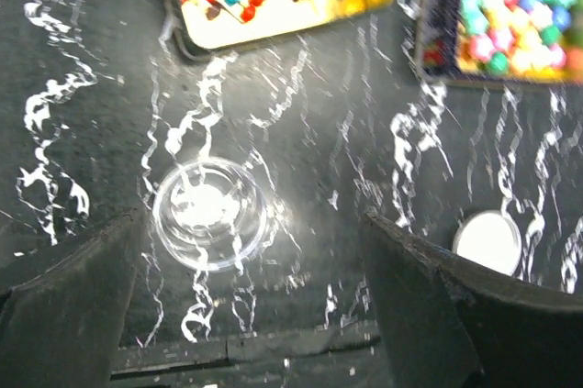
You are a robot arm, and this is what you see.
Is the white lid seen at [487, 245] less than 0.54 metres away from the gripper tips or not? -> yes
